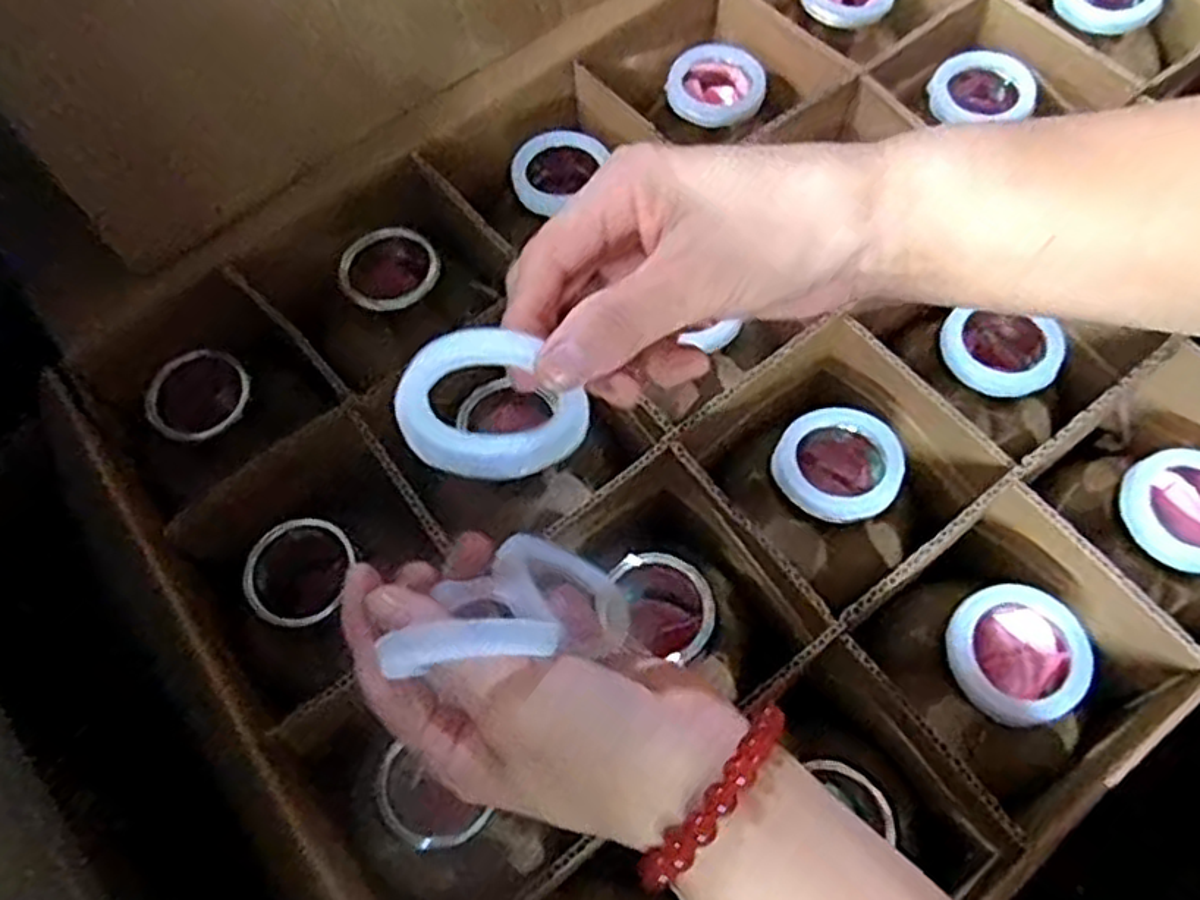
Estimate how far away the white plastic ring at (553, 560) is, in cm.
33.9
